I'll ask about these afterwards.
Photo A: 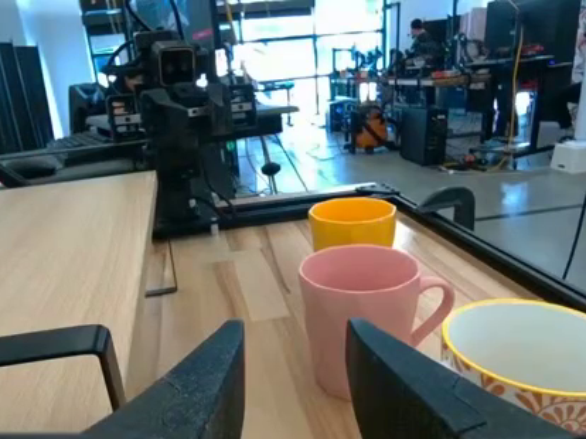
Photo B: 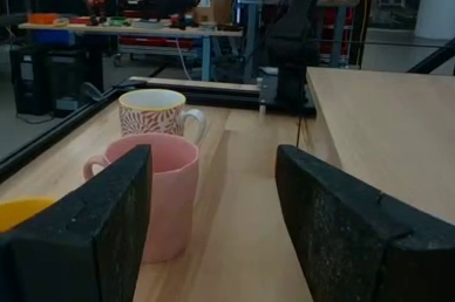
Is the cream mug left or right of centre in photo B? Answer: Left
